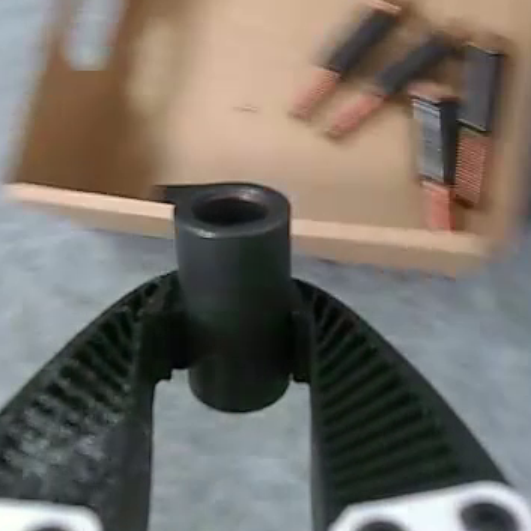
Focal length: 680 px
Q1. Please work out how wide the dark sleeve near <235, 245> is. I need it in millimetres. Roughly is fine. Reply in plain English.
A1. That'd be about 20 mm.

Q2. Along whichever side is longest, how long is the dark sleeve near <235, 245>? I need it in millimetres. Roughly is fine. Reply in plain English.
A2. I'd guess 43 mm.

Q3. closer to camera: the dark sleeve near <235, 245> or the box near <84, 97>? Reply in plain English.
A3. The dark sleeve is nearer the lens.

